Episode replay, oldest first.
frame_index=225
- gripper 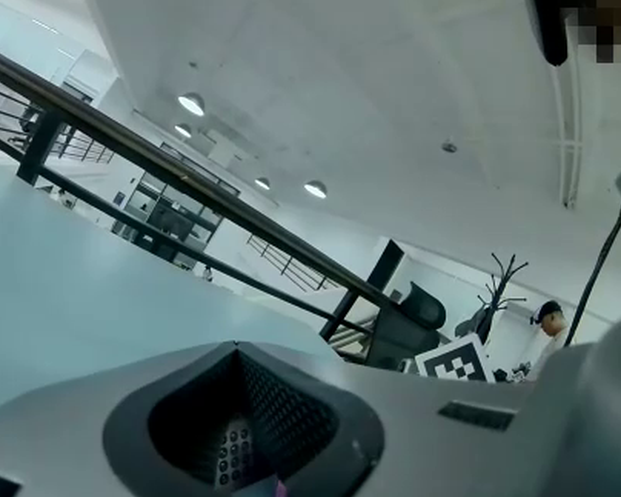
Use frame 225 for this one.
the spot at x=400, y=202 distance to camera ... 16 feet
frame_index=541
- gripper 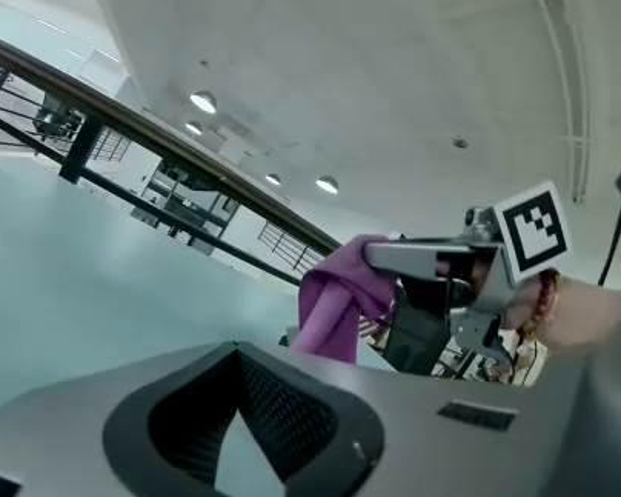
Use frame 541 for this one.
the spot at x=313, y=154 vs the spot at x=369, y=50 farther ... the spot at x=313, y=154
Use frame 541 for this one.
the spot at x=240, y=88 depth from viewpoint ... 13 feet
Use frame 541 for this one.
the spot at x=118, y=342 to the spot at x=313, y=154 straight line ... 18 feet
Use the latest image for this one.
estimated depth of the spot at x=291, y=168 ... 20 feet
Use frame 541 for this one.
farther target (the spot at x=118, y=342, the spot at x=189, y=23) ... the spot at x=189, y=23
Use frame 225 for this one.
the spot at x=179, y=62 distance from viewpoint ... 10 feet
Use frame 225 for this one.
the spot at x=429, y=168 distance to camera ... 13 feet
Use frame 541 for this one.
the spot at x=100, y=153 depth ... 12 feet
